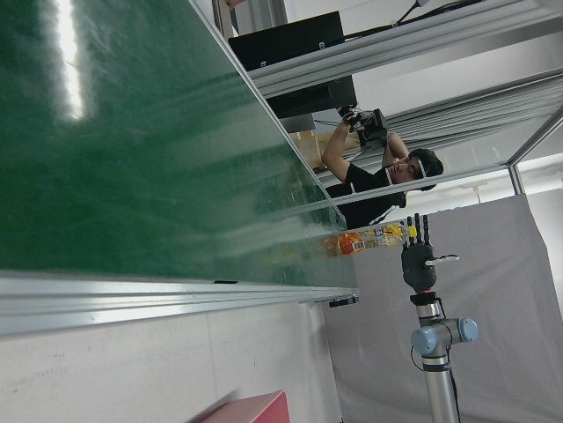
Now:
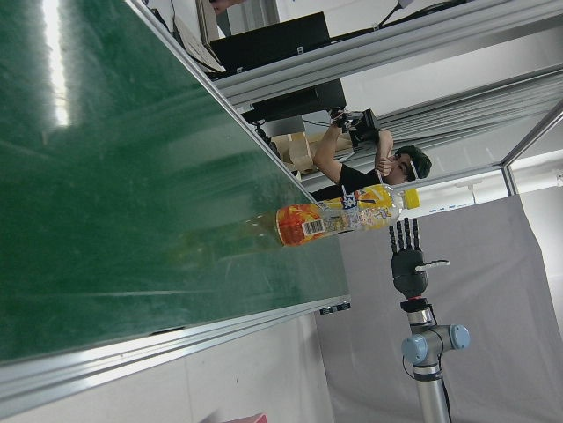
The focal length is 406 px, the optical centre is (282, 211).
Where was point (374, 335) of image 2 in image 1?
[381, 329]
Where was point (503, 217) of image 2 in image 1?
[510, 215]
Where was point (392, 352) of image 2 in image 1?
[399, 347]
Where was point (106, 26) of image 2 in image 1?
[174, 13]
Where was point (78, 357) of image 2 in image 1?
[169, 288]
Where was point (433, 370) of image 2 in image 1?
[441, 361]
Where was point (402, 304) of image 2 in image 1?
[412, 297]
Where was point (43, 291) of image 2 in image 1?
[146, 228]
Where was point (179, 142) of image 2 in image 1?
[227, 121]
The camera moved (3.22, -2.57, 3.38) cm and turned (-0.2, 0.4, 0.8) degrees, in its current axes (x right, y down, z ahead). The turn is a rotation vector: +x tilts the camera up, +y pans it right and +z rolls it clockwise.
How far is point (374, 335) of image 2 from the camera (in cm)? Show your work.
Same point in image 1: (381, 329)
Lens distortion: small
Corrected for the turn = (381, 329) rotated by (0.2, -0.4, -0.8) degrees = (380, 326)
Parallax in y = 326 - 335 = -9 px, too small to triangulate
Depth by eye ≈ 167.8 cm
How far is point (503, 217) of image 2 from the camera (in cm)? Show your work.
Same point in image 1: (510, 215)
Lens distortion: small
Corrected for the turn = (510, 215) rotated by (0.2, -0.4, -0.8) degrees = (506, 210)
Parallax in y = 210 - 217 = -7 px, too small to triangulate
Depth by eye ≈ 161.4 cm
